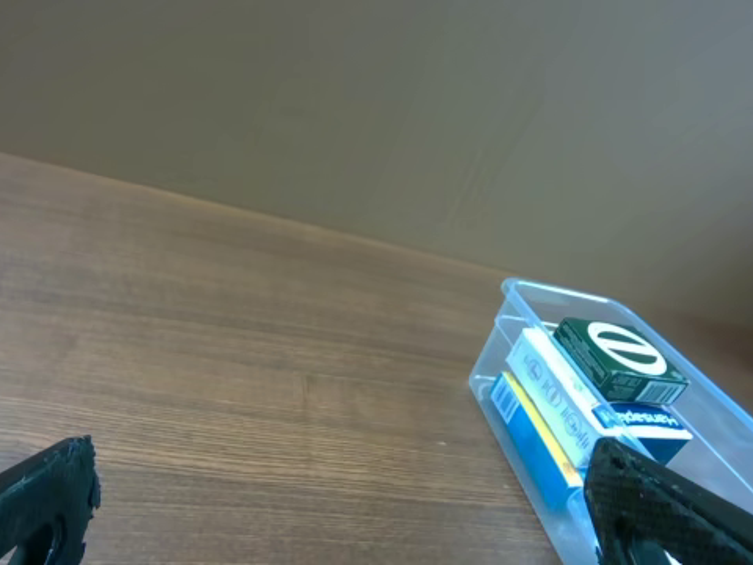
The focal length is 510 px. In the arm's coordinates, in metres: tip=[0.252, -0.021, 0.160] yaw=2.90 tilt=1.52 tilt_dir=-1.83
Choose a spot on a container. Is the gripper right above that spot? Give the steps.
Container: pixel (736, 460)
Spot straight below the gripper: below the image
Gap right in the image ≈ 0.295 m
Gap up in the image ≈ 0.161 m
Image right, in the arm's axes = (cos(yaw), sin(yaw)) = (cos(2.90), sin(2.90)) = (-0.971, 0.239)
Image up, in the arm's axes = (-sin(yaw), cos(yaw)) = (-0.239, -0.971)
Move = gap right · image right + gap up · image up = 0.295 · (-0.971, 0.239) + 0.161 · (-0.239, -0.971) = (-0.325, -0.086) m
Goal = tip + move = (0.252, -0.021) + (-0.325, -0.086) = (-0.073, -0.107) m
Distance to move = √((-0.325)² + (-0.086)²) = 0.336 m
Lined up (within 0.02 m)? 0.336 ≥ 0.02, so no
